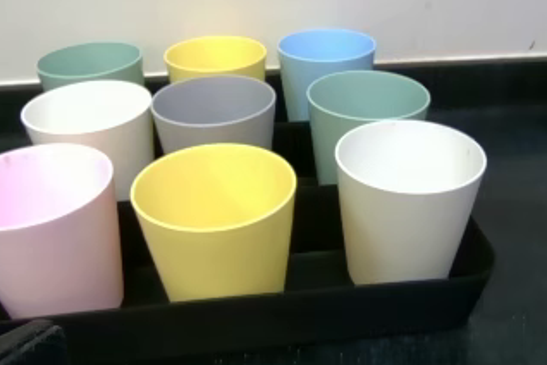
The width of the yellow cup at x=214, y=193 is 6.5 centimetres.
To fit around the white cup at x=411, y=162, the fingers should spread 6.3 centimetres.
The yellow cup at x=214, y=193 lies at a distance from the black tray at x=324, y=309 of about 8.6 centimetres.
